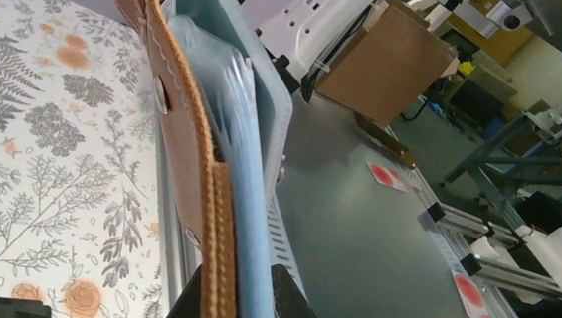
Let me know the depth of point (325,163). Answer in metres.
approx. 0.716 m
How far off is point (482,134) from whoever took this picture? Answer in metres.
approx. 5.528 m
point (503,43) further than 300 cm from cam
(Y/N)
Y
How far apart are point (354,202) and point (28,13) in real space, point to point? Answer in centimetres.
approx. 53.0 cm
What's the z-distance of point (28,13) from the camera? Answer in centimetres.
approx. 50.6 cm
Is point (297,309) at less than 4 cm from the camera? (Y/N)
N
